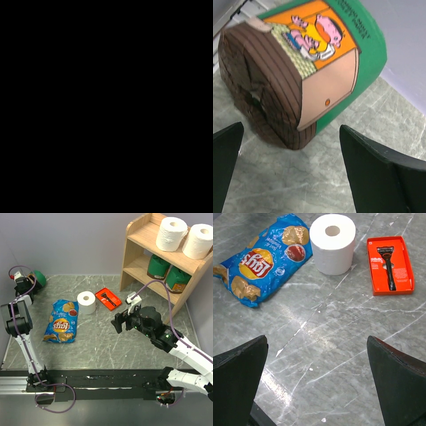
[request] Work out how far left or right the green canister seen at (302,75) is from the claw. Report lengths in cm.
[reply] 0.9 cm right.
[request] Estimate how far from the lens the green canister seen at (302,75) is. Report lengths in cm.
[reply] The camera is 10.3 cm from the green canister seen at (302,75).
